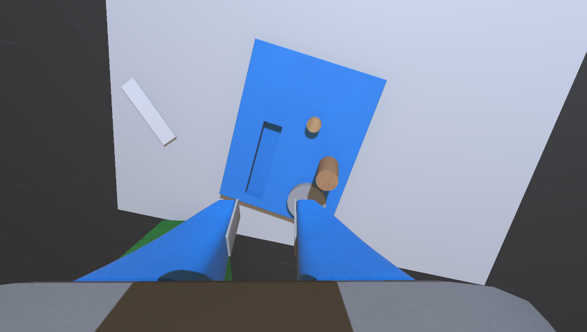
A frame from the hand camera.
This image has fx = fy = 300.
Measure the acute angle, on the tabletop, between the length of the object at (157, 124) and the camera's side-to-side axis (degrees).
around 58°

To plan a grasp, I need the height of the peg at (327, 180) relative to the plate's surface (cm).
around 4.3 centimetres

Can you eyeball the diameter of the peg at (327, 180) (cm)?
around 2.0 centimetres

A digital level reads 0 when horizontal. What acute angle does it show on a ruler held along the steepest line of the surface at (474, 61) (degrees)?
around 0°

